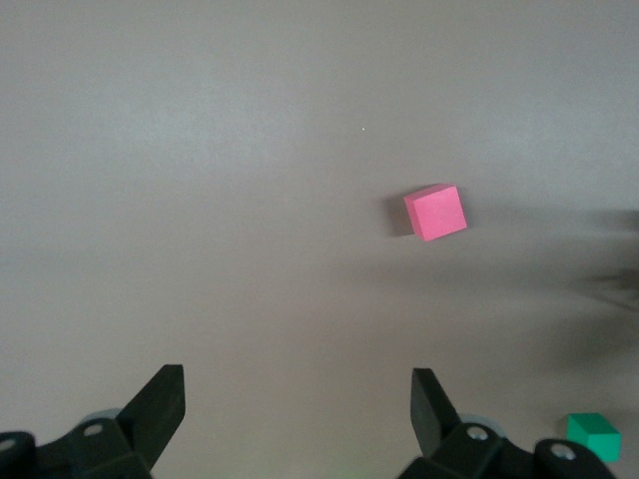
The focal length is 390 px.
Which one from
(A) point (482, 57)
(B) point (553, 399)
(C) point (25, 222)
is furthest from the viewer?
(B) point (553, 399)

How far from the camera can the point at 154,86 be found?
541mm

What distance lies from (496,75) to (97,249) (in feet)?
2.10

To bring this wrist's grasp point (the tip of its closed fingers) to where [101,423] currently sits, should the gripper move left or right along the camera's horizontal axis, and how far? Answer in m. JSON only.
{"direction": "left", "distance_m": 0.050}

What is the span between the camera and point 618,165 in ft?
1.83

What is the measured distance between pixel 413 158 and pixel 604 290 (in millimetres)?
367

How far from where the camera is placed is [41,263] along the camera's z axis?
0.60 m

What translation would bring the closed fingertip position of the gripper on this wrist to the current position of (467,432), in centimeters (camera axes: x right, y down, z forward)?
(5.0, -1.1, -6.0)

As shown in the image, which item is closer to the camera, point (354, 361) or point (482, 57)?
point (482, 57)

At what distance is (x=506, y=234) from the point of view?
1.904ft

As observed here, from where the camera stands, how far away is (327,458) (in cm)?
66.3

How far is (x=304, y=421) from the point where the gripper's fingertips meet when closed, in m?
0.54

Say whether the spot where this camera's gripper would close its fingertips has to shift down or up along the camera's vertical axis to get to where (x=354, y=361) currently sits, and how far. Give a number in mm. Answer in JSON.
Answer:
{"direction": "down", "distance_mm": 129}

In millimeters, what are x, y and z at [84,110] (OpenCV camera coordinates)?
(-341, -191, 549)

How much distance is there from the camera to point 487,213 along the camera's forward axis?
22.60 inches

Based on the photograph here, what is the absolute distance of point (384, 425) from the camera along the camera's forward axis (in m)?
0.65

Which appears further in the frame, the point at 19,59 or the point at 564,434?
the point at 564,434

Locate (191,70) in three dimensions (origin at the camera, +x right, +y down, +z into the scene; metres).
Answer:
(-0.183, -0.242, 0.537)

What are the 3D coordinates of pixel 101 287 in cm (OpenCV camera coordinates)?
(-34.7, 6.9, 60.4)

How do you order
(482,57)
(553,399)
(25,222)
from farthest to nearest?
(553,399), (25,222), (482,57)

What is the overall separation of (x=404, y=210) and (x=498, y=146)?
0.16 m

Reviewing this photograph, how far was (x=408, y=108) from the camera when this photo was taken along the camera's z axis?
54.5 cm

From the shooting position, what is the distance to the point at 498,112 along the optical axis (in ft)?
1.79

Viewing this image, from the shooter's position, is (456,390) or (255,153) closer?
(255,153)

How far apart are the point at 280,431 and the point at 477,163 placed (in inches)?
21.10

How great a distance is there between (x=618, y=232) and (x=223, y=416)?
0.69 meters

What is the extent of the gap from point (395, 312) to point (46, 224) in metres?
0.55
